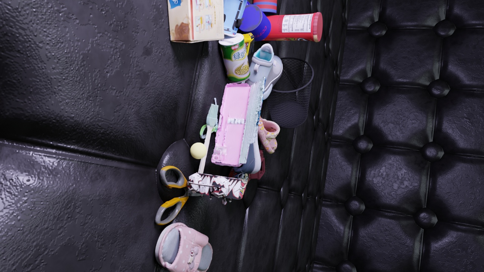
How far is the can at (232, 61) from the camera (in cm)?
94.5
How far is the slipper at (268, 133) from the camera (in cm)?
122.1
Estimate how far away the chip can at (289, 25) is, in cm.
109.0
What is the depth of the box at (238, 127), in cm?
91.1
